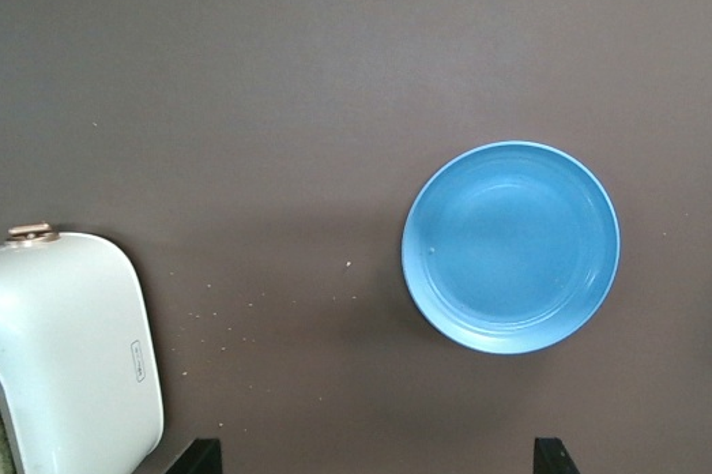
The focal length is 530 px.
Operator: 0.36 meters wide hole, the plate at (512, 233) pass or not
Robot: Yes
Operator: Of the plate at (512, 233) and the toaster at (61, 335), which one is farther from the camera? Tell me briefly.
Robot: The plate sits farther back.
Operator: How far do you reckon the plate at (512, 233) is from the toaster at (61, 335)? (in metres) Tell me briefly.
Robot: They're about 0.374 meters apart.
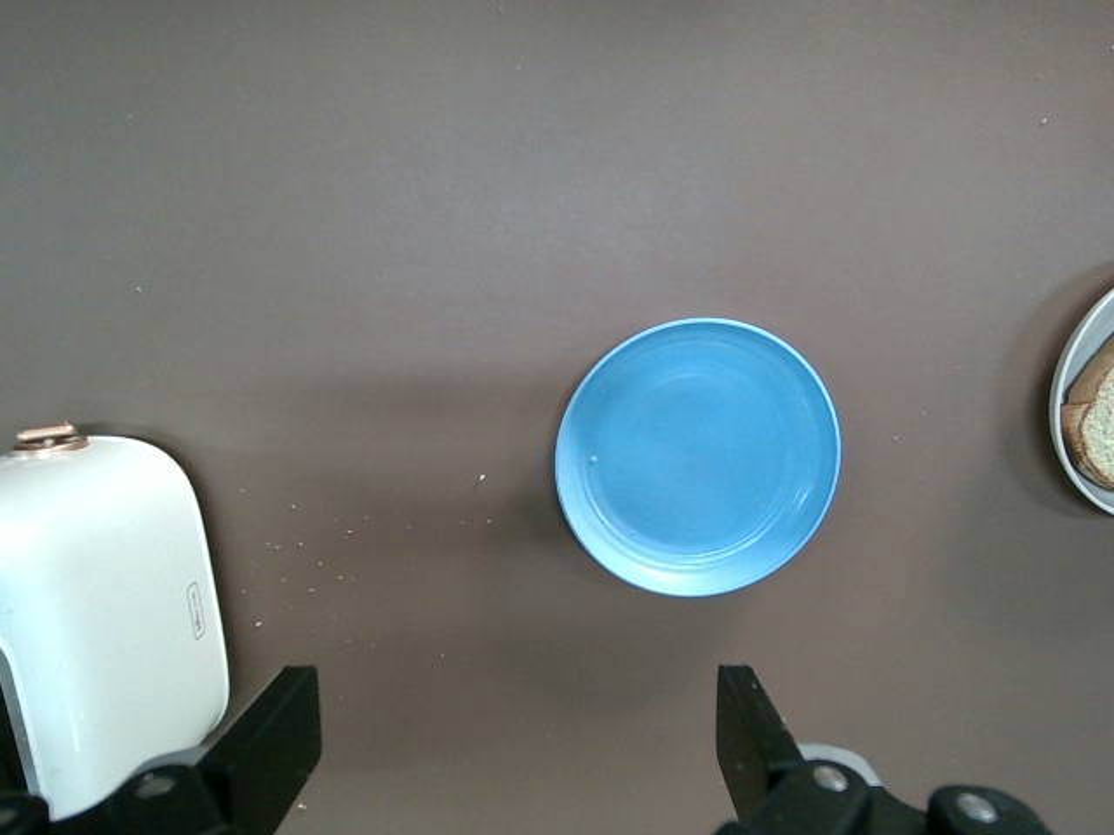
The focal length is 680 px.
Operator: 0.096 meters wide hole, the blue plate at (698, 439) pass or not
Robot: No
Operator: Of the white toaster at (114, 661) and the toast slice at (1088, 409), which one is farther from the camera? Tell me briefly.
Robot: The toast slice sits farther back.
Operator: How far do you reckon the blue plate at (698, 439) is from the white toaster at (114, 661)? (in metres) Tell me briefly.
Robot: They're about 0.378 meters apart.
